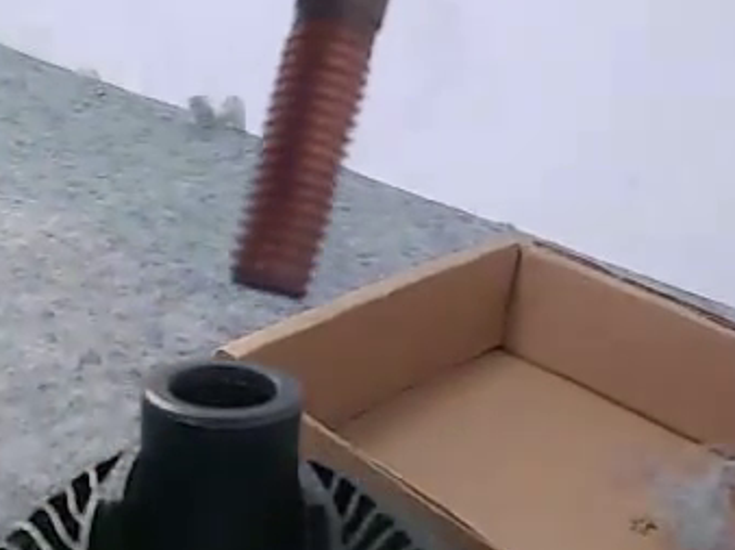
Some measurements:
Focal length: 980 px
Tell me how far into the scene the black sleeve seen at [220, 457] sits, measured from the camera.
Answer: 10.8 cm
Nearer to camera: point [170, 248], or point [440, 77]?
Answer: Point [170, 248]
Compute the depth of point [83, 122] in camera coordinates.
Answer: 53.4 cm
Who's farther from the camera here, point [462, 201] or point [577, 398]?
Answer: Point [462, 201]
